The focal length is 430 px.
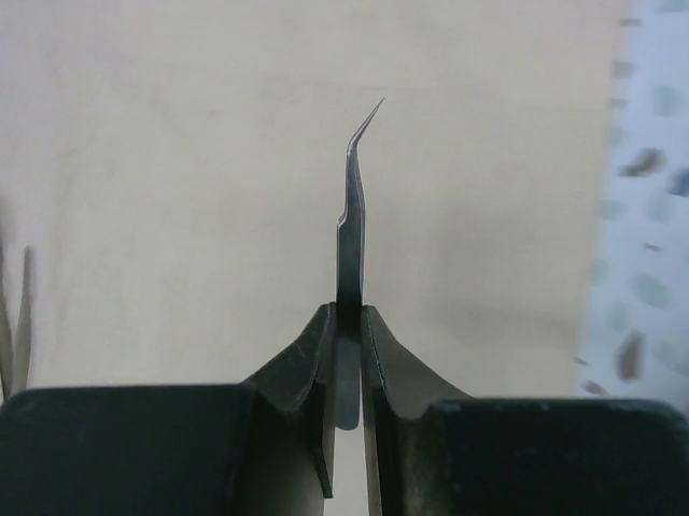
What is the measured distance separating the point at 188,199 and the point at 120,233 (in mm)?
48

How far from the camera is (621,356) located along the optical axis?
0.690 ft

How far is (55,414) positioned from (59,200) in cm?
26.5

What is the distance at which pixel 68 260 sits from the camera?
248 millimetres

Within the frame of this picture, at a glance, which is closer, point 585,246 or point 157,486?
point 157,486

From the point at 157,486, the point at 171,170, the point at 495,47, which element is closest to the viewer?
the point at 157,486

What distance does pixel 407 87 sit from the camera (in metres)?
0.213

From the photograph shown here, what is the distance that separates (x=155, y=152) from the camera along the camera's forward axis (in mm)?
235

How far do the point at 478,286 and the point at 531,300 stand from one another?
0.089 ft

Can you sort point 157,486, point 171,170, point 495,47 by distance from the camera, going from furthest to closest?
1. point 171,170
2. point 495,47
3. point 157,486

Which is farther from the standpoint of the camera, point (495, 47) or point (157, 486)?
point (495, 47)

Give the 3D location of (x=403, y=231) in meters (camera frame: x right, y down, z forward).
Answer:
(0.026, -0.017, 0.219)

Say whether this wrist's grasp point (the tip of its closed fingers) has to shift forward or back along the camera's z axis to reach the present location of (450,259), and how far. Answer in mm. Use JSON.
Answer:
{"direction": "forward", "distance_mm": 68}

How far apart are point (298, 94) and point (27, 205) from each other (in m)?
0.177

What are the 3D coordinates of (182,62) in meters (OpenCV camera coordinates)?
(-0.093, -0.110, 0.229)

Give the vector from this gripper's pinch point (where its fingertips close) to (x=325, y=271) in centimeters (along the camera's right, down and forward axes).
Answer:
(-1.3, -1.4, 7.7)

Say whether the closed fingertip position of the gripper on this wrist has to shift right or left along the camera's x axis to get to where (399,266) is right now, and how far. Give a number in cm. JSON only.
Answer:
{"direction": "right", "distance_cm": 2.6}

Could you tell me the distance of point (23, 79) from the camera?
0.243 metres

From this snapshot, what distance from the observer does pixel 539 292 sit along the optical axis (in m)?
0.212

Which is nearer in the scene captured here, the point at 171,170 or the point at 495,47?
the point at 495,47

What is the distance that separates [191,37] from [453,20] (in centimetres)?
13.9

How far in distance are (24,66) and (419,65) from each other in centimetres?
22.6

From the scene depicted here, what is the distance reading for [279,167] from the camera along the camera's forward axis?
8.89 inches

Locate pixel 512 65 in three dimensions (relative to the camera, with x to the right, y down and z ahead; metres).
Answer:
(0.078, -0.098, 0.205)

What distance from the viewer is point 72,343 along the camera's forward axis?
0.252 metres

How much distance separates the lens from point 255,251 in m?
0.232

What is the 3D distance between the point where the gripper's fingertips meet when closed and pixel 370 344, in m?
0.044
